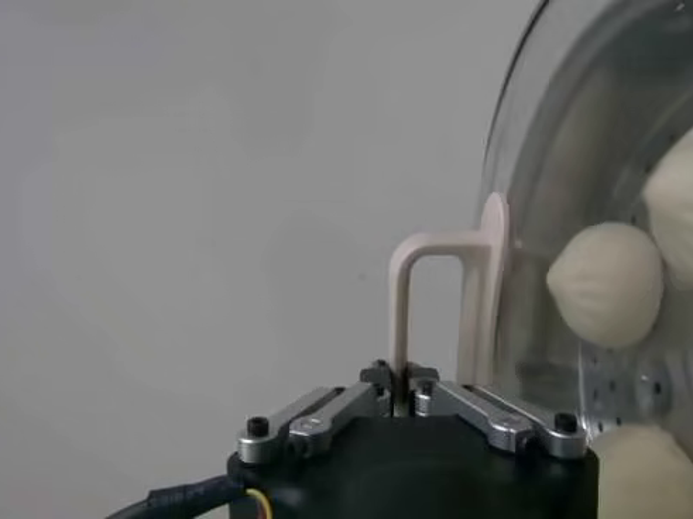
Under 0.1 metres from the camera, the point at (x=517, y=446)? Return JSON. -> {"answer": false}
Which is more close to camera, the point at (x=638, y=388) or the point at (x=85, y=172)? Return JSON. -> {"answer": "point at (x=638, y=388)"}
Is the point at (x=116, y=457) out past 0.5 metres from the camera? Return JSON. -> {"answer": true}
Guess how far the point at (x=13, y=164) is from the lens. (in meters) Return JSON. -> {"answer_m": 0.552}
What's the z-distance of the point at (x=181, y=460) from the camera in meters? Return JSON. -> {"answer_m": 0.627}
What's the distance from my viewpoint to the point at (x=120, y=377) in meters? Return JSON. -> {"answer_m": 0.605}
